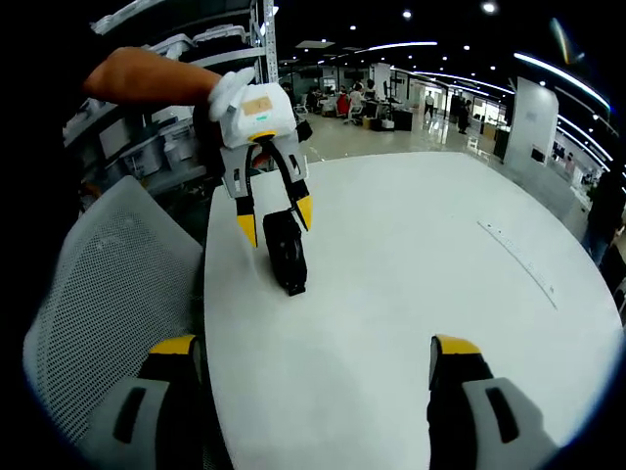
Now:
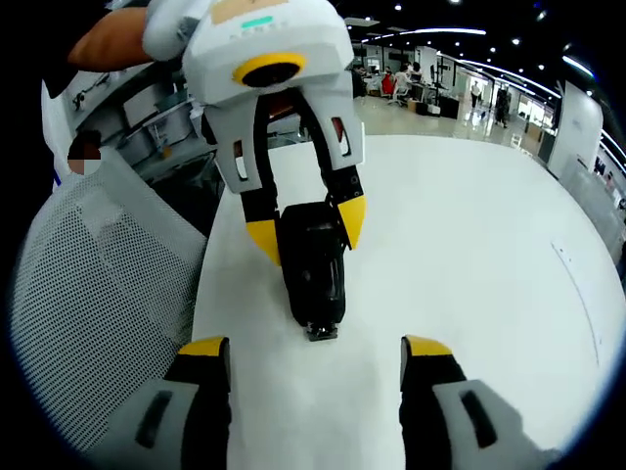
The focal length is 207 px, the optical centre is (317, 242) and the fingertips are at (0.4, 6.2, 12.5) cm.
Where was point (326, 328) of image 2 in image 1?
[298, 284]
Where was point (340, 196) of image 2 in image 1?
[297, 197]
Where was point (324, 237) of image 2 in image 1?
[290, 226]
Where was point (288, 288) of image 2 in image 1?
[271, 261]
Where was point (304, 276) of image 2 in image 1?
[280, 245]
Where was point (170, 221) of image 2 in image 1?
[175, 234]
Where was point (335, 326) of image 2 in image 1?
[304, 284]
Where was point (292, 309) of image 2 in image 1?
[276, 276]
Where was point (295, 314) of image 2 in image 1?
[278, 277]
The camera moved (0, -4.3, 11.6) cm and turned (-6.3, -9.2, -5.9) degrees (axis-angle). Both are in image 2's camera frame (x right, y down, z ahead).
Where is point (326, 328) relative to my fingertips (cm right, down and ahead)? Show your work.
In image 1: (298, 284)
Lens distortion: small
Without the rotation = (298, 284) rotated by (6.3, 9.2, 5.9) degrees = (328, 260)
Shift in y = 260 - 328 = -68 px
Pixels from centre = 260 - 242 = 18 px
Depth = (focal length * move down - pixels from centre * move ahead) / shift = (207 * (-4.3) - 18 * 11.6) / (-68) = (-890.1 - 208.8) / (-68) = -1098.9 / (-68) = 16.2 cm
Right of the camera ~ 0.8 cm
Down from the camera ~ 7.1 cm
Offset = (right, down, depth) - fingertips = (0.8, 7.1, 16.2) - (0.4, 6.2, 12.5) = (0.4, 0.9, 3.7) cm
Between the fingers? no
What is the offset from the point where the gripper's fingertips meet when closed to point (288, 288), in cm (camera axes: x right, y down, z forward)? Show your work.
In image 1: (271, 261)
Lens distortion: small
Without the rotation = (271, 261) rotated by (6.3, 9.2, 5.9) degrees = (305, 235)
Shift in y = 235 - 288 = -53 px
Pixels from centre = 235 - 242 = -7 px
Depth = (focal length * move down - pixels from centre * move ahead) / shift = (207 * (-4.3) - (-7) * 11.6) / (-53) = (-890.1 - (-81.2)) / (-53) = -808.9 / (-53) = 15.3 cm
Right of the camera = (x - centre x) * depth / focal length = (288 - 317) * 15.3 / 207 = -2.1 cm
Down from the camera = (y - centre y) * depth / focal length = (288 - 242) * 15.3 / 207 = 3.4 cm
Offset = (right, down, depth) - fingertips = (-2.1, 3.4, 15.3) - (0.4, 6.2, 12.5) = (-2.5, -2.8, 2.8) cm
Between the fingers? no
